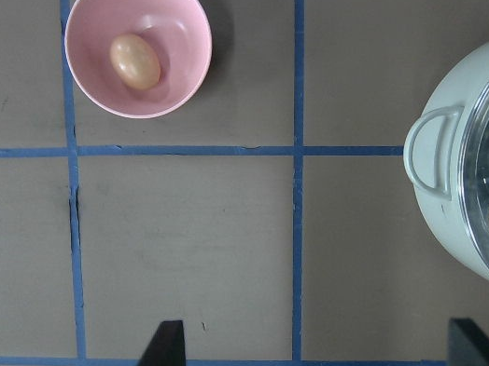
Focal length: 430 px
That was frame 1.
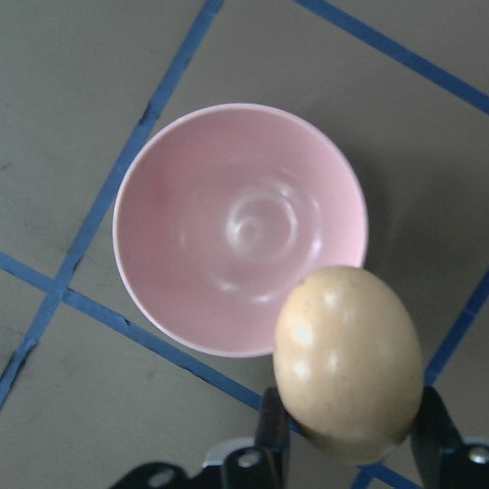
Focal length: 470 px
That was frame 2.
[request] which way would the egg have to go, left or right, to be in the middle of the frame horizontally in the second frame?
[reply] left
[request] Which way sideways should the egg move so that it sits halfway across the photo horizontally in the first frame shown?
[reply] right
